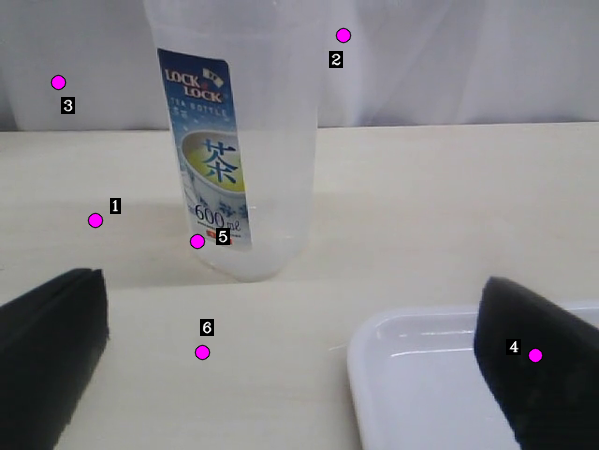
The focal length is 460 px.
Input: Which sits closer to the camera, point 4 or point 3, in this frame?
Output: Point 4
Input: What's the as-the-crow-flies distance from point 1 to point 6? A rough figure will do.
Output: Approximately 13 cm
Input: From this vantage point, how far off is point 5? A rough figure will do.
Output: Approximately 25 cm
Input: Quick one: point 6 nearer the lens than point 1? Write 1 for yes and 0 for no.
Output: 1
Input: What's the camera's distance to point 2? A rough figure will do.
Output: Approximately 37 cm
